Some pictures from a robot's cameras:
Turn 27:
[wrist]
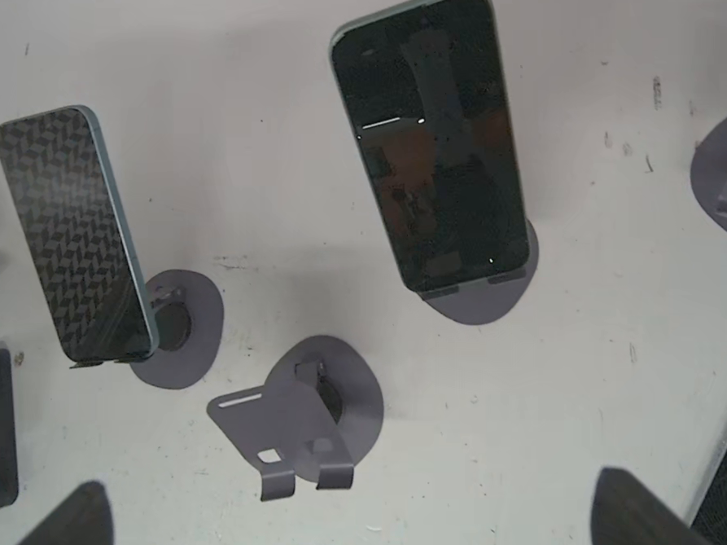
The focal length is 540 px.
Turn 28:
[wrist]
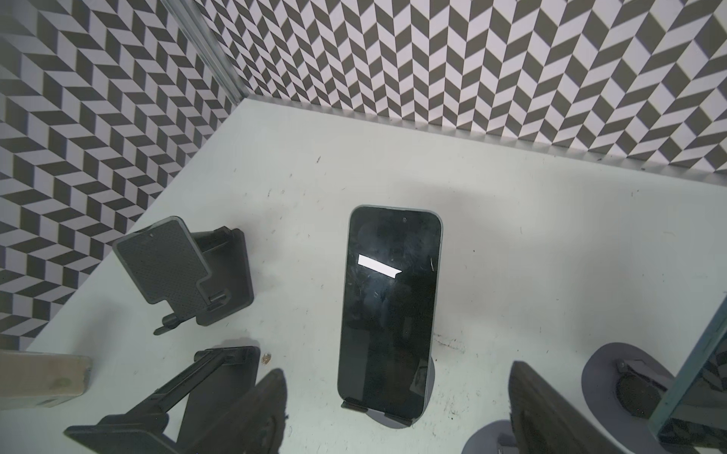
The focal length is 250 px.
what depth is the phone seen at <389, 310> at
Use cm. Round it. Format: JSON {"estimate_cm": 19}
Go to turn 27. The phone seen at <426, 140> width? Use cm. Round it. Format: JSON {"estimate_cm": 7}
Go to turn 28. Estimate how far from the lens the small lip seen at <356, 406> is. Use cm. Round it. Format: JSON {"estimate_cm": 20}
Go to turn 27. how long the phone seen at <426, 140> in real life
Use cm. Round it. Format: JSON {"estimate_cm": 14}
